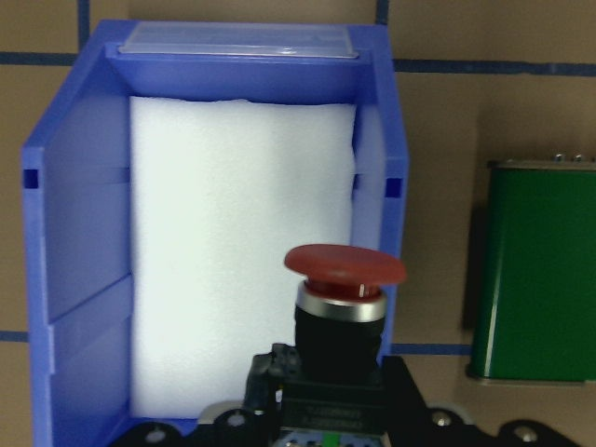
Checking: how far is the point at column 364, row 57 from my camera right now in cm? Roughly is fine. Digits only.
29
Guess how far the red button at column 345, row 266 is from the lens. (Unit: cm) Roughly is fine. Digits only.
14
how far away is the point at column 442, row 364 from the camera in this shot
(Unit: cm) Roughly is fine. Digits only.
39
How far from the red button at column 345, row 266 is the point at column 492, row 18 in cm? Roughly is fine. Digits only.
31
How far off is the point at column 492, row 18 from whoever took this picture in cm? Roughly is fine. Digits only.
35
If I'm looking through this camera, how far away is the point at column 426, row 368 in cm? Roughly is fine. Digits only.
39
